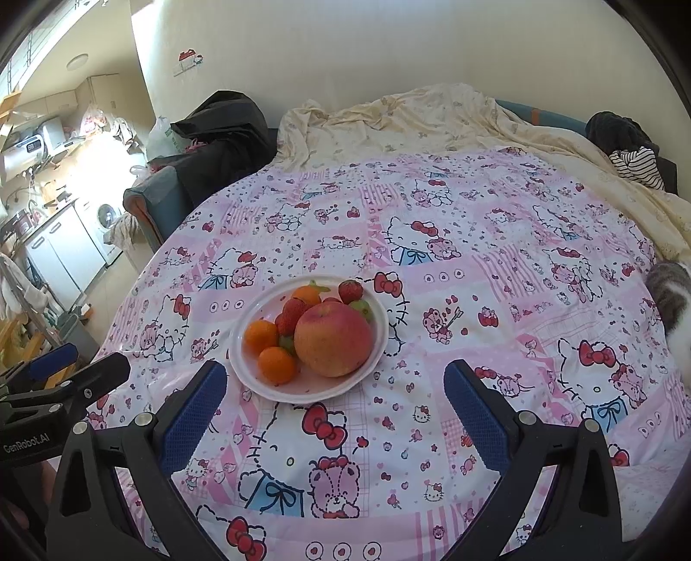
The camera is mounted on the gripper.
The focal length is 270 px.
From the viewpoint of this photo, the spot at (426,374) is 25 cm away.
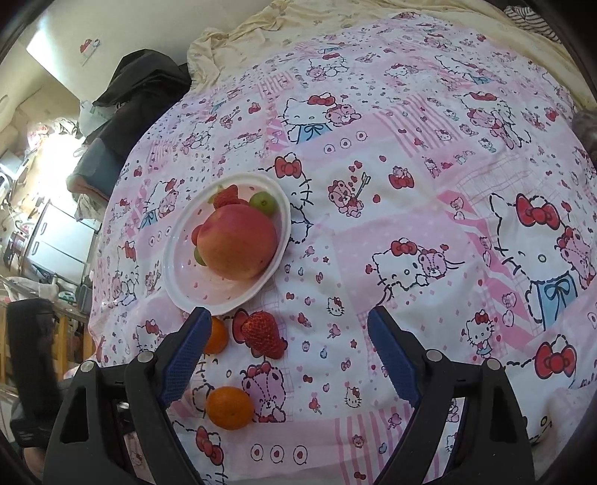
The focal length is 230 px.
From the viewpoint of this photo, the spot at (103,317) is 33 cm away.
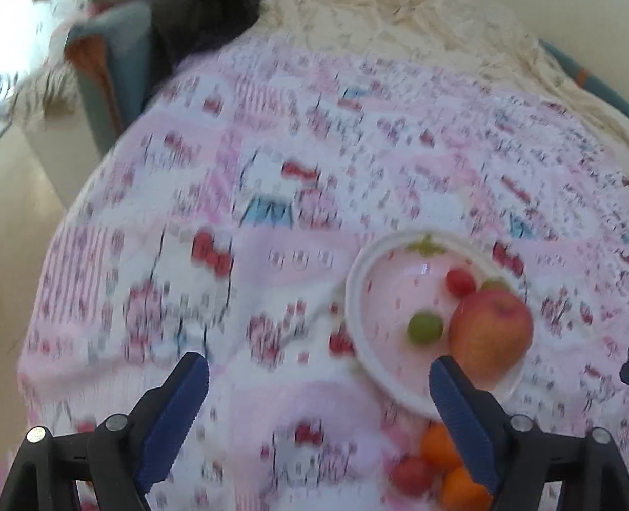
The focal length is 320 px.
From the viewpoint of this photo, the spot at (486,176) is 41 cm away.
